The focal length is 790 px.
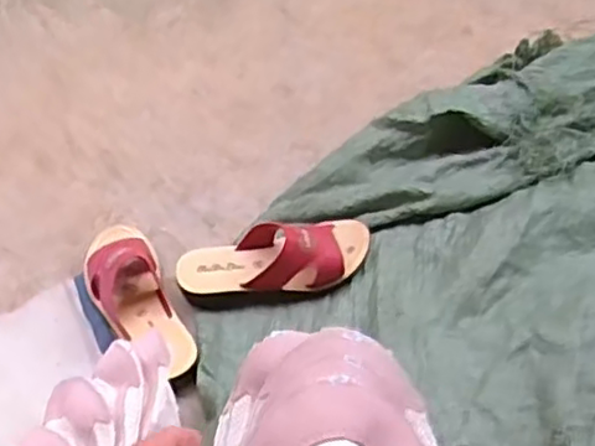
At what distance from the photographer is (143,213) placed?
101.6cm

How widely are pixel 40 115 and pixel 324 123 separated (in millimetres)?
406

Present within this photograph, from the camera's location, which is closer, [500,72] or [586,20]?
[500,72]

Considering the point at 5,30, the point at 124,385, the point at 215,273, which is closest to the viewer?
the point at 124,385

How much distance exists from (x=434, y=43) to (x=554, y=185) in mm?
319

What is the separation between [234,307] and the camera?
917 millimetres

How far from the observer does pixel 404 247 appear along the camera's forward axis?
0.962 metres

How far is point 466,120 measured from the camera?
1.003m

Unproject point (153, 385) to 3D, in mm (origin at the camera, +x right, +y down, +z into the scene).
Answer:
(-128, 144, 704)

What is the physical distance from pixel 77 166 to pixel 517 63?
24.10 inches

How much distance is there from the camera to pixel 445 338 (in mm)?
883

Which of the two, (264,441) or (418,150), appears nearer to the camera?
(264,441)

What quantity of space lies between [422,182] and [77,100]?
0.514 meters

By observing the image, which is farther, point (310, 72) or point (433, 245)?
point (310, 72)

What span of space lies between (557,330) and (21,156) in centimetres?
72.2

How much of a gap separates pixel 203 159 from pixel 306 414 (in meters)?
0.743

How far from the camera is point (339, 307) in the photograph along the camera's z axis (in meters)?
0.915

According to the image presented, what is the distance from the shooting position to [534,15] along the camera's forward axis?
120.5cm

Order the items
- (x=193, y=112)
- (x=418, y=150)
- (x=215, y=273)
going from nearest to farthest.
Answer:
(x=215, y=273) < (x=418, y=150) < (x=193, y=112)

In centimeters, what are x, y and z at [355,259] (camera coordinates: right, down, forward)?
(6.8, 4.3, 93.7)

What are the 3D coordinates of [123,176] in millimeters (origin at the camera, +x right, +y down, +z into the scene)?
(-232, -62, 1057)

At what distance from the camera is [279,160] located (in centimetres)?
106.2

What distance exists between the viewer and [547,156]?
1.003m
